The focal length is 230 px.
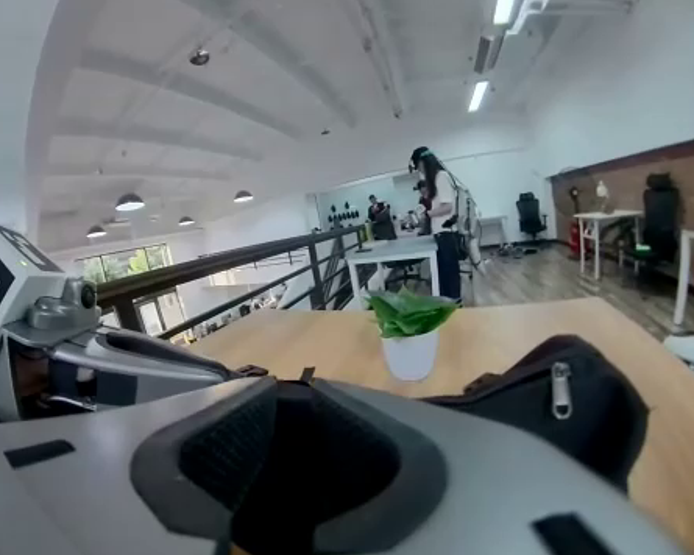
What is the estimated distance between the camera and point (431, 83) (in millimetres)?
3691

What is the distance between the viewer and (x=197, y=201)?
232.18 inches

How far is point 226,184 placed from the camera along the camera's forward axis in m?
6.370

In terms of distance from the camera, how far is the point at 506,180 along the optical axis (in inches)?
178.96

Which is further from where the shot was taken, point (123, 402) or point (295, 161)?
point (295, 161)

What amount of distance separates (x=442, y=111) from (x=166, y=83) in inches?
212.97

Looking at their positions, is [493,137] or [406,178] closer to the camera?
[493,137]

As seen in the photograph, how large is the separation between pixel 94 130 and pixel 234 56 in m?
2.603

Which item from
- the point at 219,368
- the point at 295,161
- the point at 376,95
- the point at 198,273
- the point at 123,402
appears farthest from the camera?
the point at 295,161

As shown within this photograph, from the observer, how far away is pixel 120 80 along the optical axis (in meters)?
1.568

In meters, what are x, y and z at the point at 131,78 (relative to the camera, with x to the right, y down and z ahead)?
(-2.648, -2.653, 1.639)

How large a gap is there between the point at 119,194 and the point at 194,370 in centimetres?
697.1

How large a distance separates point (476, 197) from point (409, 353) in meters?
5.615

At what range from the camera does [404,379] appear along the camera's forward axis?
1.362ft

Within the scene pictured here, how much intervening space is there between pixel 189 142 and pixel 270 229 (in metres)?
3.100

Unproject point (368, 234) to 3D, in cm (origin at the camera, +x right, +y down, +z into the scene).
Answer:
(32.6, -62.0, 344.4)

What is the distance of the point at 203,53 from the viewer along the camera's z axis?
51.75 inches

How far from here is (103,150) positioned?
2.499 meters

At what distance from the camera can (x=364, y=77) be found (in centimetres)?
342.6

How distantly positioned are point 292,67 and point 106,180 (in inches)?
179.51

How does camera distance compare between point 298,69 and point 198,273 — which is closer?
point 198,273

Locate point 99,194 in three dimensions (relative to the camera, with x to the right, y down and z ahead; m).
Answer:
(-5.754, -1.990, 3.446)

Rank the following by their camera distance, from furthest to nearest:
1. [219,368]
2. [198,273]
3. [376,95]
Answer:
[376,95], [198,273], [219,368]
